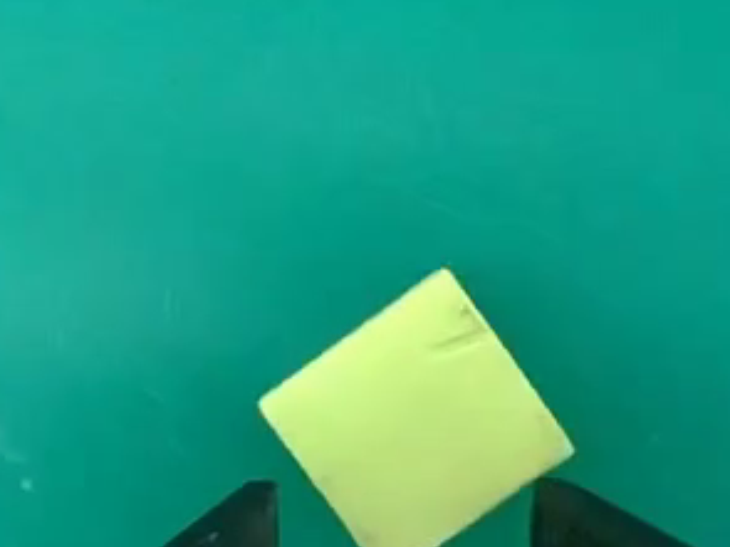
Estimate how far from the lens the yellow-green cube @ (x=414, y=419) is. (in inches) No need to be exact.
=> Looks like 4 inches.
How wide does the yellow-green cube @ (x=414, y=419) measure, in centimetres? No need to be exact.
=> That'd be about 3 centimetres.
